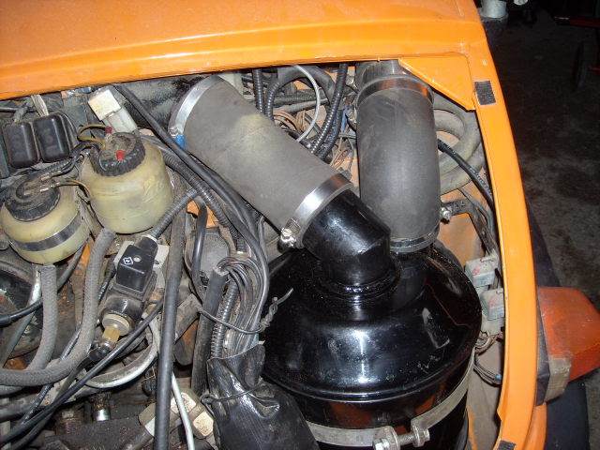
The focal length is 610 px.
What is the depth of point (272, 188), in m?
0.604
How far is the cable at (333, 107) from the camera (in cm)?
81.5
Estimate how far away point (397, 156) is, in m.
0.650
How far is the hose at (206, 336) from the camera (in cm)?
69.0
